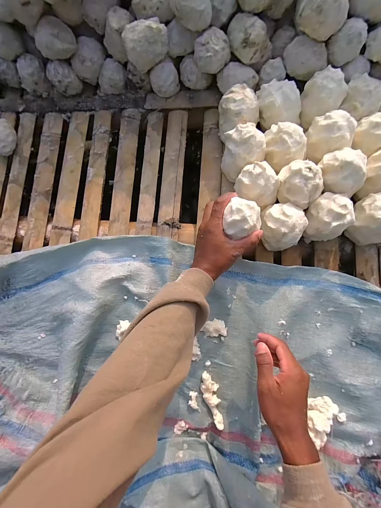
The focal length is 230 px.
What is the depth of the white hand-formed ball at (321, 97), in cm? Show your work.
Opposite edges: (300, 116), (347, 84)
True size ≈ 11.7 cm
Apparent size = √((347 - 300)² + (116 - 84)²) = 57 px
Depth = focal length × true size / apparent size = 230 × 11.7 / 57 = 47.2 cm
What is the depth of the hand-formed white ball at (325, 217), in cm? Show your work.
Opposite edges: (306, 216), (355, 216)
True size ≈ 9.5 cm
Apparent size = 355 - 306 = 49 px
Depth = focal length × true size / apparent size = 230 × 9.5 / 49 = 44.6 cm
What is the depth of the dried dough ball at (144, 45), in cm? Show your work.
Opposite edges: (143, 19), (143, 73)
True size ≈ 10.9 cm
Apparent size = 73 - 19 = 54 px
Depth = focal length × true size / apparent size = 230 × 10.9 / 54 = 46.4 cm
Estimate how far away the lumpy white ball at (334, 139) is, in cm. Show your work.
Opposite edges: (317, 116), (317, 163)
True size ≈ 9.3 cm
Apparent size = 163 - 116 = 47 px
Depth = focal length × true size / apparent size = 230 × 9.3 / 47 = 45.5 cm
